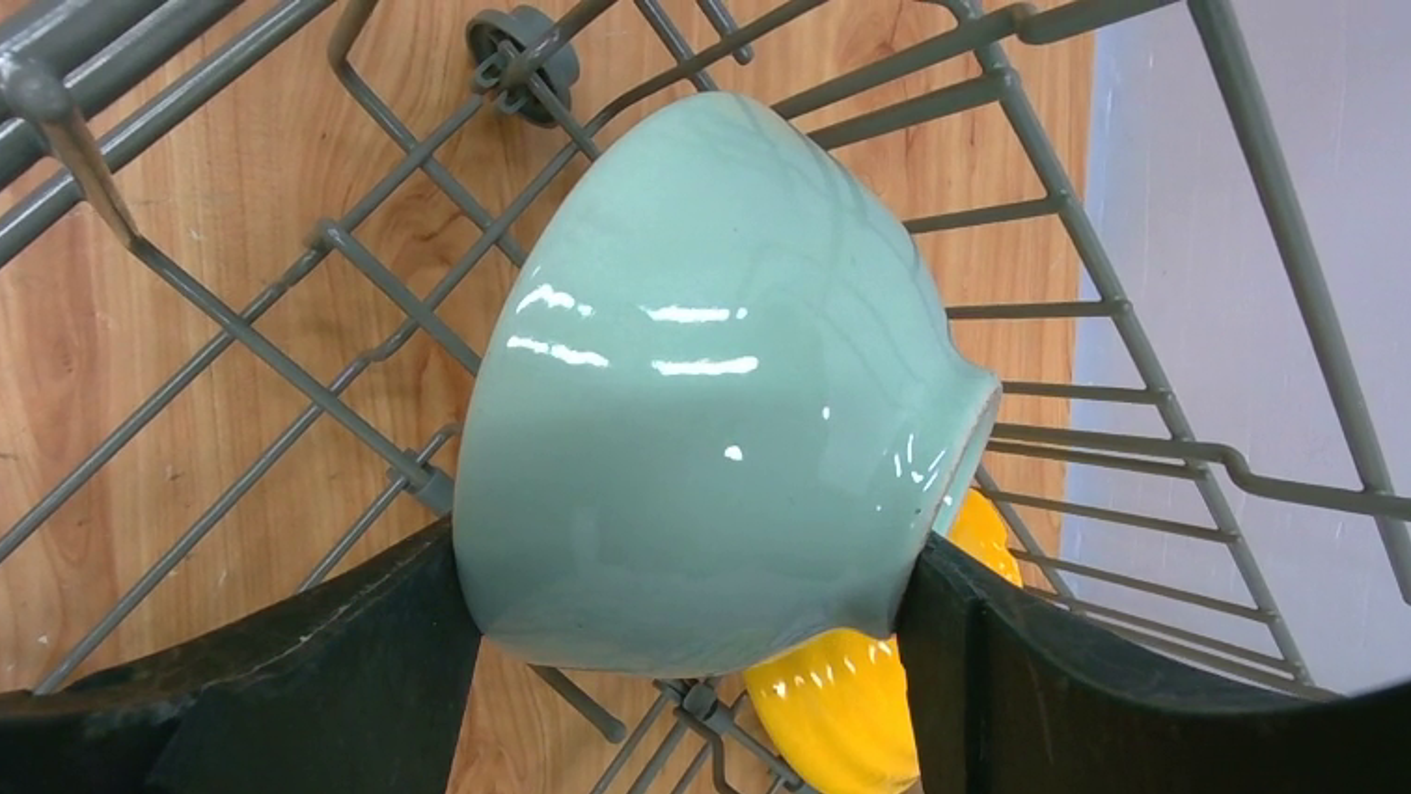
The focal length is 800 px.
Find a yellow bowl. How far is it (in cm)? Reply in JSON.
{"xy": [824, 690], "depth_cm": 22.0}
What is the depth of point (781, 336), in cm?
10.8
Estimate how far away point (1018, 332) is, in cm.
41.2
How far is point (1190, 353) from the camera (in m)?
0.404
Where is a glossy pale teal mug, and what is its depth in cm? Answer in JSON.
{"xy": [731, 414], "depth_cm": 10.6}
